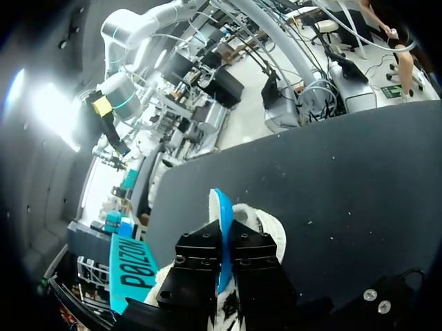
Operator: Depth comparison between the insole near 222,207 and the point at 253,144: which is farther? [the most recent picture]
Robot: Farther: the point at 253,144
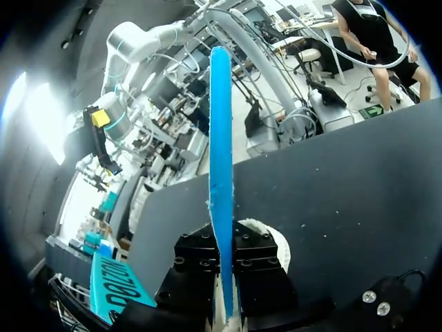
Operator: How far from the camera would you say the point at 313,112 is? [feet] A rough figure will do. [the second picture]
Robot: It's roughly 3 ft from the lens.
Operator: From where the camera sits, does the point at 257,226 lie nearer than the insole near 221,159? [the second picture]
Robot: no
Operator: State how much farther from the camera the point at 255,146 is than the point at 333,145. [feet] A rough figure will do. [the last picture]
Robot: Roughly 3 ft farther from the camera.
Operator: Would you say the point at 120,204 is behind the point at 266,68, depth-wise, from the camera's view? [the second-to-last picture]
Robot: yes
